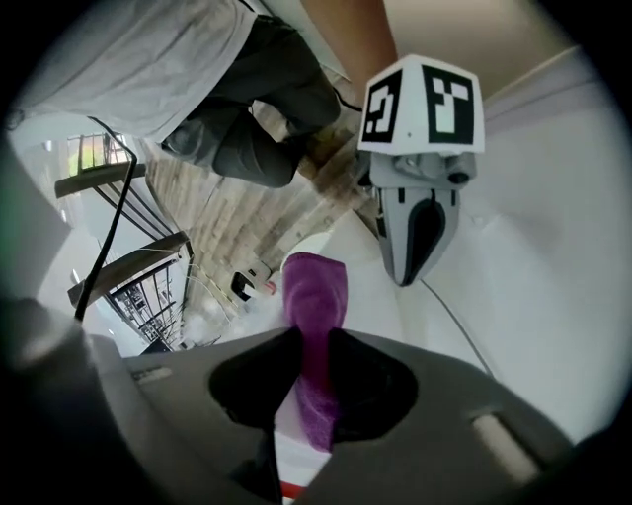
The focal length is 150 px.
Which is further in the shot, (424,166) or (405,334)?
(405,334)

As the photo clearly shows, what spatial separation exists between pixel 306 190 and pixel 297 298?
80.1 centimetres

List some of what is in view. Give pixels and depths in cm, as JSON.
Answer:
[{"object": "purple cloth", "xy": [316, 297], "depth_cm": 10.5}]

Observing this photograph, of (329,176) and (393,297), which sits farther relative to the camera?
(329,176)

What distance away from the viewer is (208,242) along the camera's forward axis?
1224 millimetres

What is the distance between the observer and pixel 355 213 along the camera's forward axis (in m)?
0.781

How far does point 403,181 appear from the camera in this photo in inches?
4.17

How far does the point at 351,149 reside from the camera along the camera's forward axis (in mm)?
657

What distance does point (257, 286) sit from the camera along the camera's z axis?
91.5cm

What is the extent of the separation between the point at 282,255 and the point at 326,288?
955 millimetres

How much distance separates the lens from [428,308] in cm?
29.5

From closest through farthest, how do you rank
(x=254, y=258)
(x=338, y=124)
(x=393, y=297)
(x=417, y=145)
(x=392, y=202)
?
(x=417, y=145) < (x=392, y=202) < (x=393, y=297) < (x=338, y=124) < (x=254, y=258)

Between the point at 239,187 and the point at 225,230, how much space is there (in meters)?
0.387

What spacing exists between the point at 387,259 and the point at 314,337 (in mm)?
102

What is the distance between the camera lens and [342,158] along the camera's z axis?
2.255 ft

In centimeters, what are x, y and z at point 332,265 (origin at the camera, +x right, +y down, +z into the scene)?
(1.2, 1.1, 12.0)

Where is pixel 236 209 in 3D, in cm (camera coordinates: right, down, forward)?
(-59.1, -31.3, 99.2)

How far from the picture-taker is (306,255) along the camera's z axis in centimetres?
11.6
